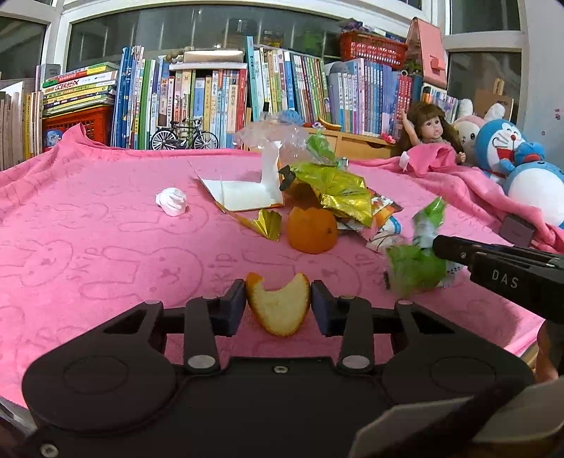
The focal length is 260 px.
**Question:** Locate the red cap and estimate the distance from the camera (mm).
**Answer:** I don't see a red cap.

**Question:** From the camera, how far is the doll at (434, 132)? Use a full sentence.
**Answer:** The range from the camera to the doll at (434, 132) is 578mm.

**Question:** How far is the toy bicycle from me, looking through this camera? Use a full sentence.
**Answer:** The toy bicycle has a depth from the camera of 616mm.

**Question:** In this image, is the point at (228, 185) over 200mm away from the camera? Yes or no?
**Answer:** Yes.

**Question:** From the camera, how far is the point at (277, 68)? Use a full sentence.
**Answer:** The range from the camera to the point at (277, 68) is 625mm.

**Question:** Based on this photo, what's the distance between the pink blanket at (87, 254) and the point at (87, 297)? Use a full sentence.
**Answer:** In the real scene, the pink blanket at (87, 254) and the point at (87, 297) are separated by 63mm, point to point.

**Question:** Locate an open white carton with one point.
**Answer:** (243, 192)

